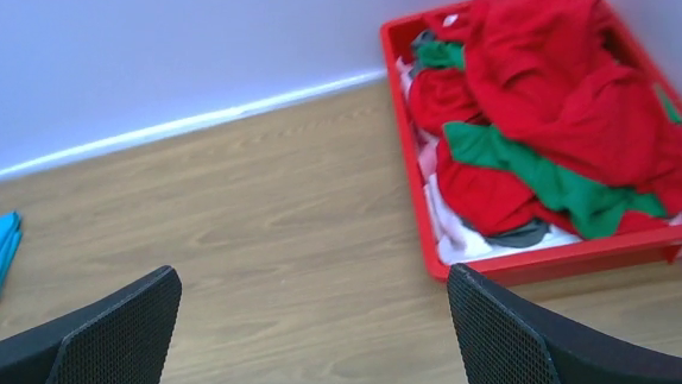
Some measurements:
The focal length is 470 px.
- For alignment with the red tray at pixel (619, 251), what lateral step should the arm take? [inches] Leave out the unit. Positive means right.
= 11
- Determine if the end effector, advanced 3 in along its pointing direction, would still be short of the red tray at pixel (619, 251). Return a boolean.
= True
